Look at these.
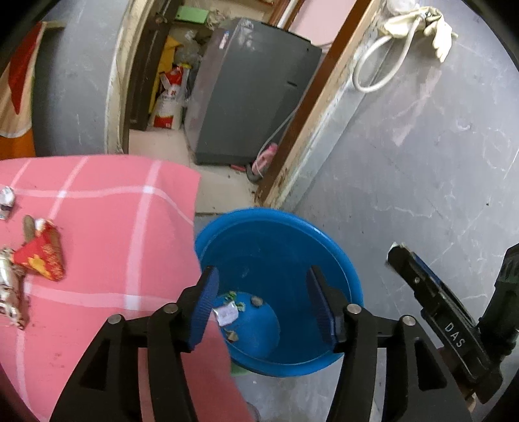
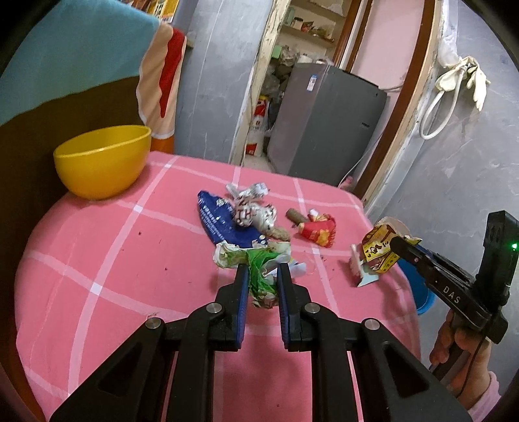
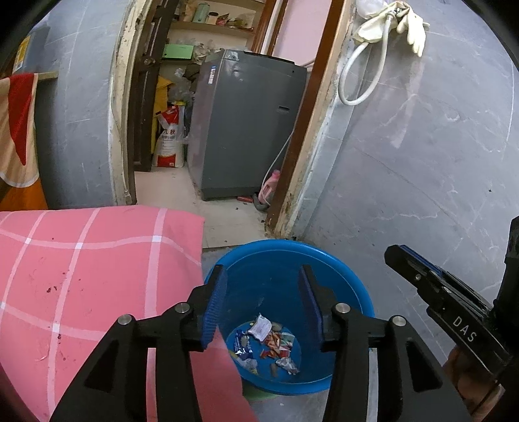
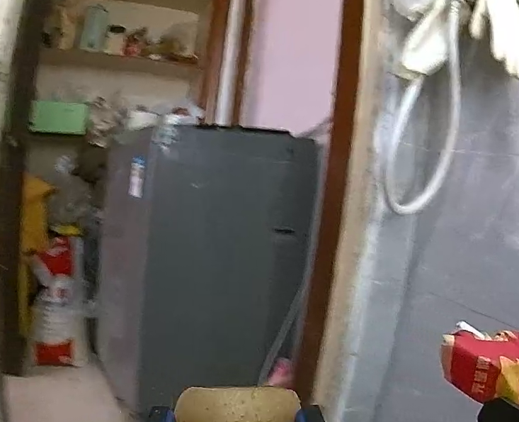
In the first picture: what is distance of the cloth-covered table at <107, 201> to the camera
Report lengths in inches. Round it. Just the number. 6
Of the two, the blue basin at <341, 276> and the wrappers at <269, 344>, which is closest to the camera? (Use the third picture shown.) blue basin
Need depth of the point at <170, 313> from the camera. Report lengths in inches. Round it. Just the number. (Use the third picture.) 3
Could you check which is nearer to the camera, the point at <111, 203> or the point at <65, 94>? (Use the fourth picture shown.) point at <111, 203>
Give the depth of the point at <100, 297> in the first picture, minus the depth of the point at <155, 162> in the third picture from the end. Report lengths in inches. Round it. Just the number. -7
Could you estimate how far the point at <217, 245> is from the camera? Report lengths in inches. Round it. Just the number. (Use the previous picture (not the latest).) 35
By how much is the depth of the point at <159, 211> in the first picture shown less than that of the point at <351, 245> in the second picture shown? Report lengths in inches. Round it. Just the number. 2
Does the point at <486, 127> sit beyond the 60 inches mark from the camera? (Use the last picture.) no
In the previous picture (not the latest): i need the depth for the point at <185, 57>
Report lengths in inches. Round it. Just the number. 43
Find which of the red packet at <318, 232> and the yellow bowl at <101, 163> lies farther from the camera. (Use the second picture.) red packet
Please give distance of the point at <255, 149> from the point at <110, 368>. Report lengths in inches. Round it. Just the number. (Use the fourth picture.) 32
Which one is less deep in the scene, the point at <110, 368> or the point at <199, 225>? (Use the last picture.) point at <199, 225>
